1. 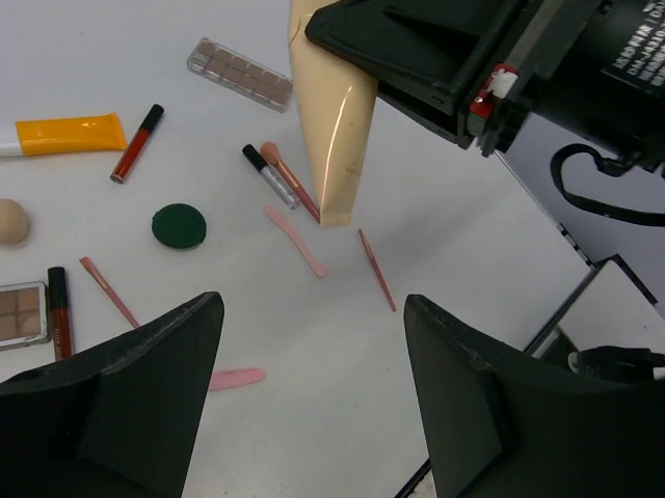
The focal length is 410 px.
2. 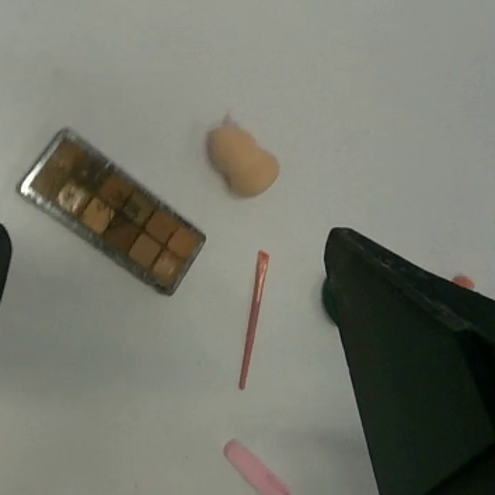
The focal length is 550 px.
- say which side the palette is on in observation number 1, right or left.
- Left.
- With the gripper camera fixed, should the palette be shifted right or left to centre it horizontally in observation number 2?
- Right.
